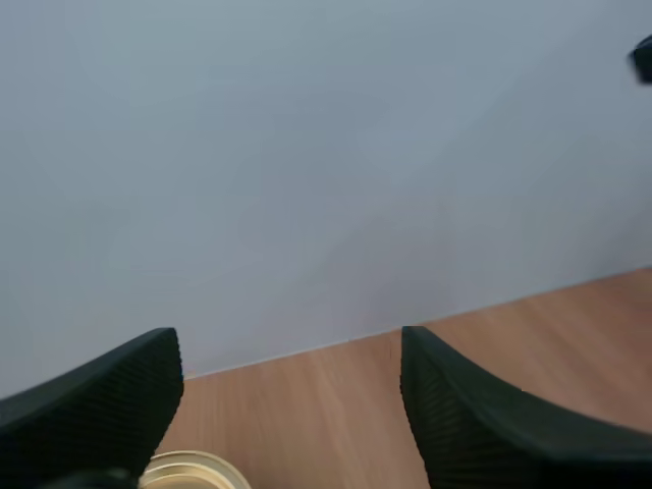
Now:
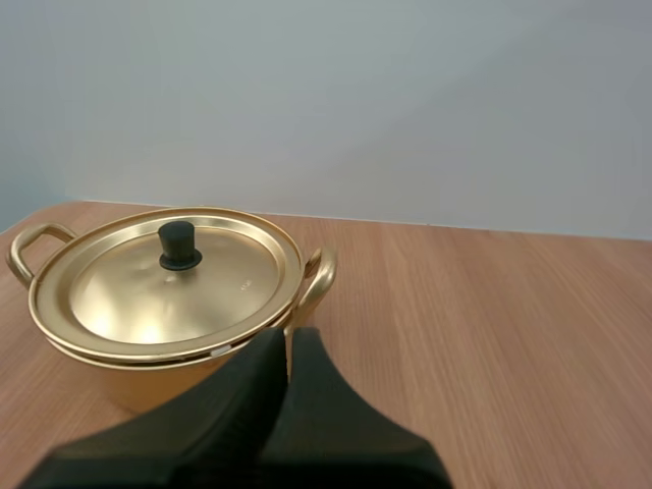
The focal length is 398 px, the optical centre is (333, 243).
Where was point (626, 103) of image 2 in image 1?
[484, 218]
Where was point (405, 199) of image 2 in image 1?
[325, 329]
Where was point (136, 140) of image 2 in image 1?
[53, 361]
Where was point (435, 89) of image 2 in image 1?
[327, 251]
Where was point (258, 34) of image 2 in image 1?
[151, 256]
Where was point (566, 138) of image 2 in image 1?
[446, 252]
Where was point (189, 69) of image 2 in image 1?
[91, 297]
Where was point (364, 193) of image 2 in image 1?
[287, 336]
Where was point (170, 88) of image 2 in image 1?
[76, 315]
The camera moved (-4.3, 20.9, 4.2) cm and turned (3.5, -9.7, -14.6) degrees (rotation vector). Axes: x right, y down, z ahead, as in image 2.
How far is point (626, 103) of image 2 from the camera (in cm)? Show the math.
Same point in image 1: (484, 218)
Lens distortion: small
Without the rotation = (484, 218) rotated by (-3.5, 9.7, 14.6) degrees = (565, 292)
Parallax in y = 292 - 103 = 189 px
Pixels from centre = 292 - 243 = 49 px
Depth = (focal length * move down - pixels from centre * move ahead) / parallax = (398 * 20.9 - 49 * 4.2) / 189 = (8318.2 - 205.8) / 189 = 8112.4 / 189 = 42.9 cm
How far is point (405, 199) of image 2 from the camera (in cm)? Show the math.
Same point in image 1: (325, 329)
Lens distortion: small
Without the rotation = (325, 329) rotated by (-3.5, 9.7, 14.6) degrees = (367, 359)
Parallax in y = 359 - 199 = 160 px
Pixels from centre = 359 - 243 = 116 px
Depth = (focal length * move down - pixels from centre * move ahead) / parallax = (398 * 20.9 - 116 * 4.2) / 160 = (8318.2 - 487.2) / 160 = 7831 / 160 = 48.9 cm
